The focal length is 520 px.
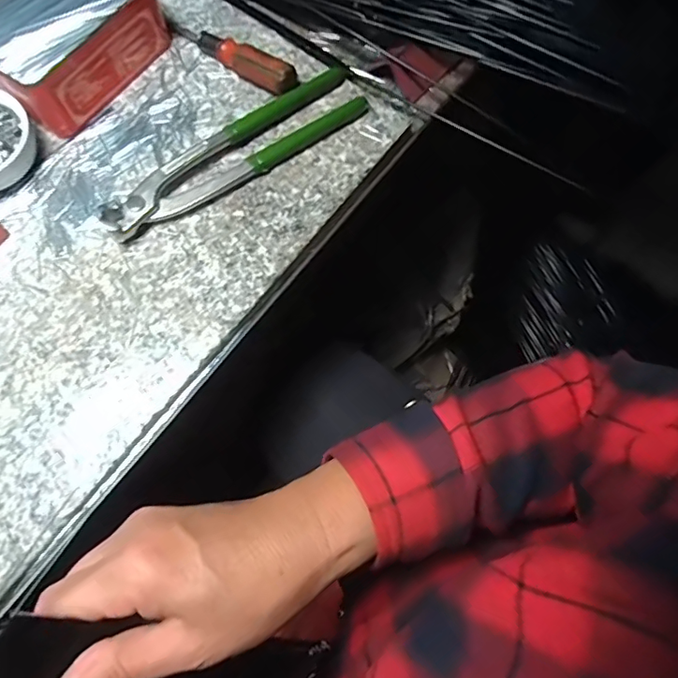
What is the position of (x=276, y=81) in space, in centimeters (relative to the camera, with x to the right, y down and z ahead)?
(-4.4, -18.0, 36.5)

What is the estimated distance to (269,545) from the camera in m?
0.222

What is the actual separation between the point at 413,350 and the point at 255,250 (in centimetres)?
58.1

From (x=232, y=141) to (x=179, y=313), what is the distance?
4.98 inches

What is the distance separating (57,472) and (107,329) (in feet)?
0.292

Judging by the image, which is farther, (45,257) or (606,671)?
(45,257)

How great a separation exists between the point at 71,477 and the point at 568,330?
3.184 feet

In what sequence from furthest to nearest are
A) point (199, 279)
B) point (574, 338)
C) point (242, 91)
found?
point (574, 338) > point (242, 91) > point (199, 279)

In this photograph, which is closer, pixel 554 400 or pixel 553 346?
pixel 554 400

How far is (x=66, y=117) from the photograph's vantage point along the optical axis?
356 mm

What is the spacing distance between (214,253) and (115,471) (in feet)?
0.486

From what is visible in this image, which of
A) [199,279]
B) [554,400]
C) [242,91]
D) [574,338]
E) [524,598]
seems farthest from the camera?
[574,338]

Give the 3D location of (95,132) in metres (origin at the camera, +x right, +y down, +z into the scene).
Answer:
(-0.173, -0.147, 0.370)

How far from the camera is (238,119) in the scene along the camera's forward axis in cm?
36.7

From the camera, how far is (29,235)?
34.5 cm

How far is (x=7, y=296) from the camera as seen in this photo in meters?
0.331

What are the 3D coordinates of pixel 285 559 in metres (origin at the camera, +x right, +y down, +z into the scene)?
(-0.023, 0.094, 0.221)

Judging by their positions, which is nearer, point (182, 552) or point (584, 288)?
point (182, 552)

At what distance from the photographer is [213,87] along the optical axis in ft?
1.263

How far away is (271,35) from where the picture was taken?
0.401 m

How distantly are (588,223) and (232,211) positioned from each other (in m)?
0.942

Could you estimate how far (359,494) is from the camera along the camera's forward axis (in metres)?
0.244

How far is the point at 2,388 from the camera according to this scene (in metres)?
0.313
